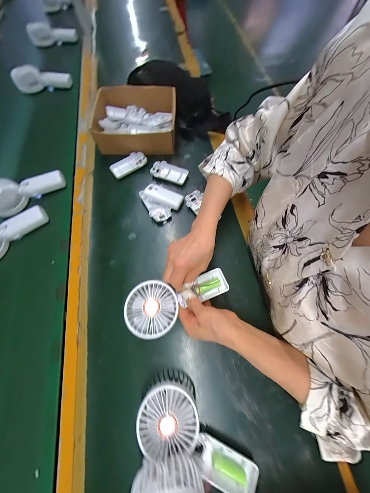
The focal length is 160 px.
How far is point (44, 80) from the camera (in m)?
0.541
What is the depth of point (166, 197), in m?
0.376
